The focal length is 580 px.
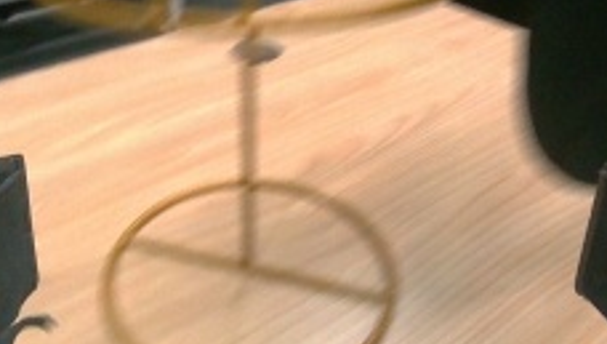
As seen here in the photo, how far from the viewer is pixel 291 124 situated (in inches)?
17.80

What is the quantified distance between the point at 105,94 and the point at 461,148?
0.952 feet

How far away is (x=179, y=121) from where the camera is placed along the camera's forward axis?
1.469ft

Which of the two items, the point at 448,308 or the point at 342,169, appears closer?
the point at 448,308

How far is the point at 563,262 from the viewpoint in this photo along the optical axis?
344 mm

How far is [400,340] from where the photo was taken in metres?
0.29

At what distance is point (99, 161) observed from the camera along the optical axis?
402 mm

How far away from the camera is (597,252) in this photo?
0.08 m

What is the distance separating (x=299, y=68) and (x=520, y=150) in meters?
0.20

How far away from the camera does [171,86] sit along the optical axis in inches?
19.36

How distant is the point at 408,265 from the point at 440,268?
18mm

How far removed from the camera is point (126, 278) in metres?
0.31

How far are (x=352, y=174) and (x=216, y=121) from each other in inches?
4.69

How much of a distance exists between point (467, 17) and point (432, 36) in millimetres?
73

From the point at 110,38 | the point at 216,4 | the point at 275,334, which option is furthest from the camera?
the point at 216,4

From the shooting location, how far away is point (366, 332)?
29.5cm

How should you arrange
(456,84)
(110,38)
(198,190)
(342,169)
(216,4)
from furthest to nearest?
1. (216,4)
2. (110,38)
3. (456,84)
4. (342,169)
5. (198,190)

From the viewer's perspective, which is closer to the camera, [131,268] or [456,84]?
[131,268]

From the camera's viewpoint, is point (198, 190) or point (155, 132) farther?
point (155, 132)

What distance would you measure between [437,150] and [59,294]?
27.5 centimetres

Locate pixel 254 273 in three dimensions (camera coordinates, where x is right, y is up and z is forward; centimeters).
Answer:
(-2.8, -5.6, 32.2)

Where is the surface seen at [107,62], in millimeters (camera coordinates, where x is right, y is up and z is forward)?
(-183, 102, 524)

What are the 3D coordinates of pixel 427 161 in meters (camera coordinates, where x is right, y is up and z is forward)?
(0.087, 0.008, 0.421)
